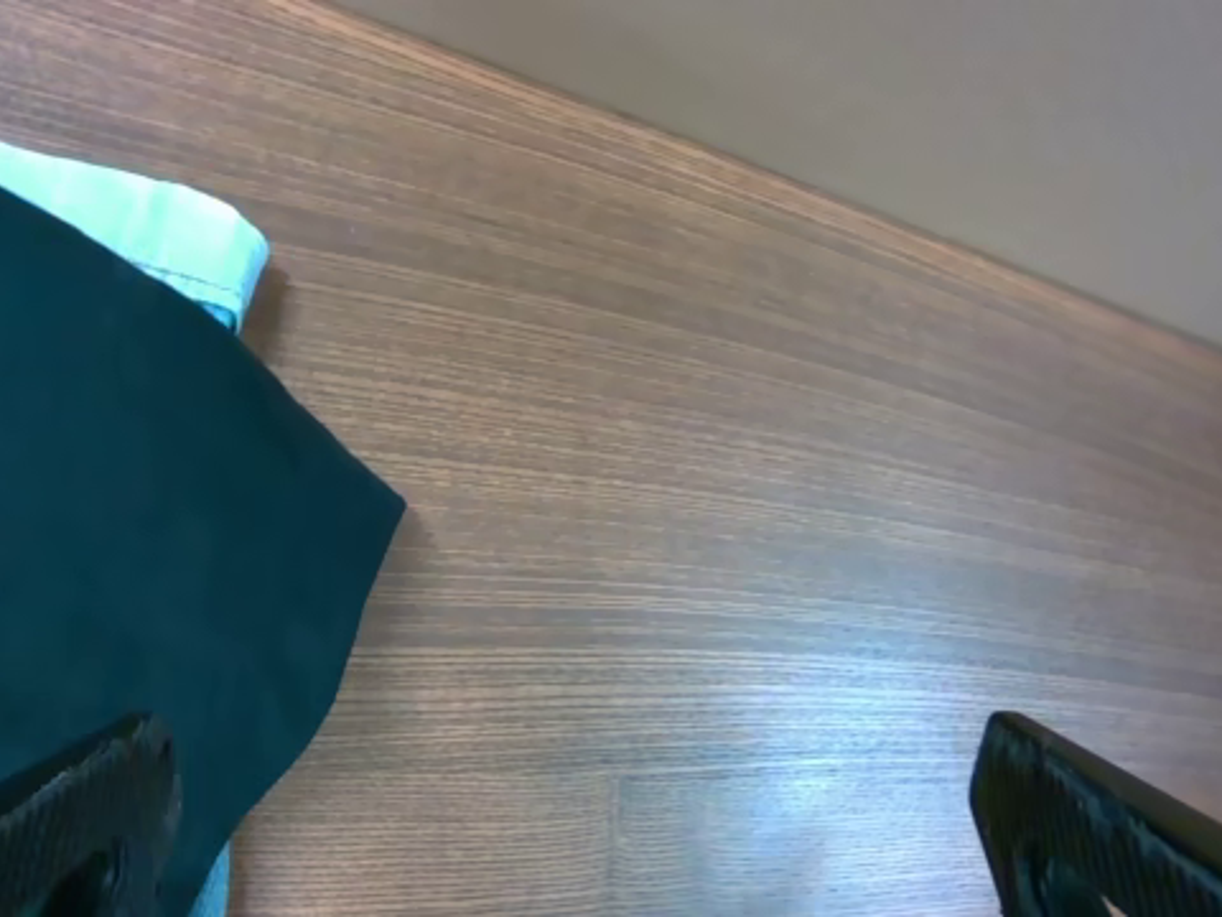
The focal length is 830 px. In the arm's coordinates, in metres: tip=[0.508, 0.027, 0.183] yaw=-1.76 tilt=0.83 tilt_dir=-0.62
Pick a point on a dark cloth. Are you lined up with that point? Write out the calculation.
Dark cloth: pixel (80, 531)
Where the gripper would land, going straight down: (324, 714)
Offset right in the image ≈ -0.066 m
Offset up in the image ≈ 0.038 m
Image right, in the arm's axes = (cos(yaw), sin(yaw)) = (cos(-1.76), sin(-1.76)) = (-0.188, -0.982)
Image up, in the arm's axes = (-sin(yaw), cos(yaw)) = (0.982, -0.188)
Move = offset right × image right + offset up × image up = -0.066 × (-0.188, -0.982) + 0.038 × (0.982, -0.188) = (0.050, 0.058) m
Target = tip + move = (0.508, 0.027) + (0.050, 0.058) = (0.558, 0.085) m
Distance to move = √(0.050² + 0.058²) = 0.077 m
Lined up (within 0.02 m)? 0.077 ≥ 0.02, so no
